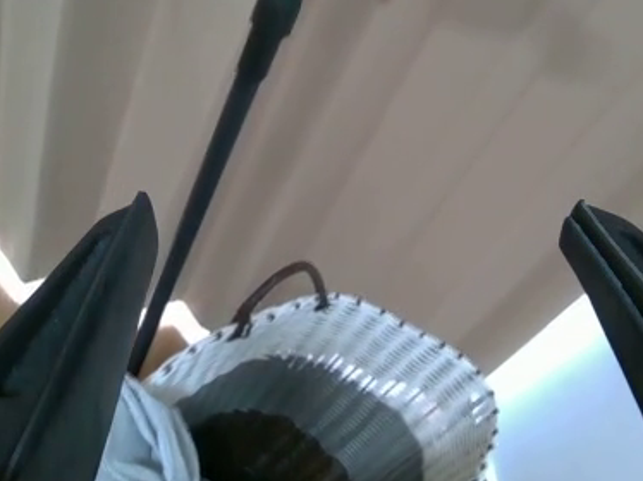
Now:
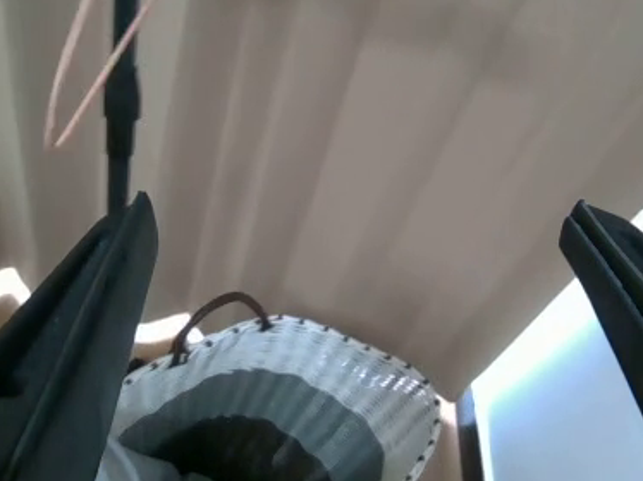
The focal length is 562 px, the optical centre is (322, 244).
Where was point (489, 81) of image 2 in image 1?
[547, 80]
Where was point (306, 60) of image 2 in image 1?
[381, 35]
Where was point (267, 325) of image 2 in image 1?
[324, 303]
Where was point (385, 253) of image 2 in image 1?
[405, 252]
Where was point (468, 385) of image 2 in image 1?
hidden
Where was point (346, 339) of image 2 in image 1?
[401, 324]
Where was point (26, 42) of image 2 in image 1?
out of view
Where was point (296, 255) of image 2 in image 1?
[315, 246]
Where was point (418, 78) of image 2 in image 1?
[483, 68]
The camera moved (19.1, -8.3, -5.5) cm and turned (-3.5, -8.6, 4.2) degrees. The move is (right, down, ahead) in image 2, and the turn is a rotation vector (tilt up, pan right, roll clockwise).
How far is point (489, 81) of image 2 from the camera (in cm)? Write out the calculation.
In image 1: (547, 80)
Lens distortion: small
With the camera's turn undone = (547, 80) rotated by (3.5, 8.6, -4.2) degrees = (643, 7)
Disparity in x = 643 − 489 = 154 px
Pixels from centre = 643 − 322 = 321 px
Depth = (focal length × move right − pixels from centre × move ahead) ÷ disparity = (562 × 19.1 − 321 × (-5.5)) ÷ 154 = (10734.2 − (-1765.5)) ÷ 154 = 12499.7 ÷ 154 = 81.2 cm
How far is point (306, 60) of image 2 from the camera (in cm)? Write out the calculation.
In image 1: (381, 35)
Lens distortion: small
With the camera's turn undone = (381, 35) rotated by (3.5, 8.6, -4.2) degrees = (453, -18)
Disparity in x = 453 − 306 = 147 px
Pixels from centre = 453 − 322 = 131 px
Depth = (focal length × move right − pixels from centre × move ahead) ÷ disparity = (562 × 19.1 − 131 × (-5.5)) ÷ 147 = (10734.2 − (-720.5)) ÷ 147 = 11454.7 ÷ 147 = 77.9 cm
